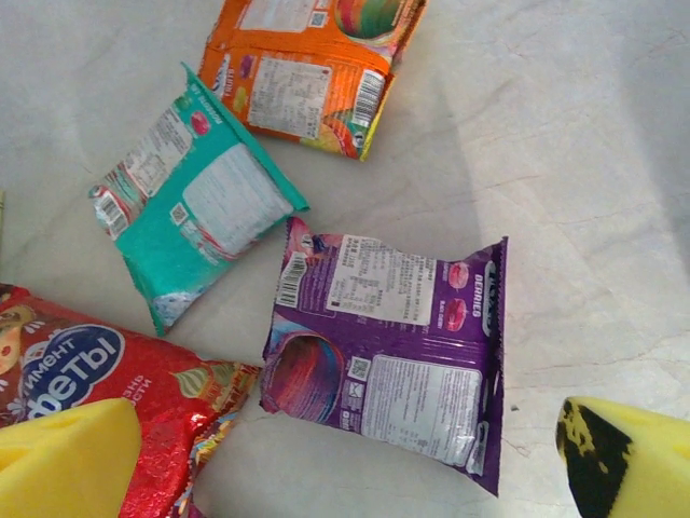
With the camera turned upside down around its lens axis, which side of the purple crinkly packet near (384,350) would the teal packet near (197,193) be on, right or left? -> right
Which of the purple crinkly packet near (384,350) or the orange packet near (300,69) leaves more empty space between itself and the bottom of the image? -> the orange packet
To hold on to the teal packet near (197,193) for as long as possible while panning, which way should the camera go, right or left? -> left
